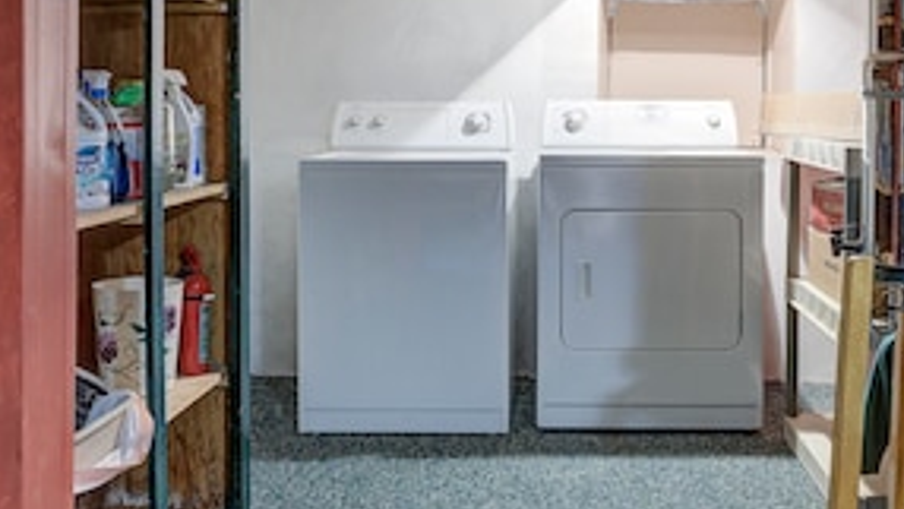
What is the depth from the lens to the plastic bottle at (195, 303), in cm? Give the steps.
Edge pixels: (192, 245), (192, 376)
Real size parallel to the image plane ≈ 33.7 cm
Size in pixels = 376 - 245 = 131 px
Focal length ≈ 940 px
Distance = focal length · real size / size in pixels = 940 · 33.7 / 131 = 241.8 cm
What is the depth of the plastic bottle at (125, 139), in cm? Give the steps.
Edge pixels: (126, 79), (131, 200)
Real size parallel to the image plane ≈ 26.2 cm
Size in pixels = √((131 - 126)² + (200 - 79)²) = 121 px
Distance = focal length · real size / size in pixels = 940 · 26.2 / 121 = 203.5 cm
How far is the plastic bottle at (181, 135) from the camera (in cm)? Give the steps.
Edge pixels: (179, 70), (181, 187)
Real size parallel to the image plane ≈ 29.5 cm
Size in pixels = √((181 - 179)² + (187 - 70)²) = 117 px
Distance = focal length · real size / size in pixels = 940 · 29.5 / 117 = 237.0 cm
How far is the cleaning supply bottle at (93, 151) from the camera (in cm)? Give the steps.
Edge pixels: (84, 92), (83, 212)
Real size parallel to the image plane ≈ 24.3 cm
Size in pixels = √((84 - 83)² + (212 - 92)²) = 120 px
Distance = focal length · real size / size in pixels = 940 · 24.3 / 120 = 190.3 cm
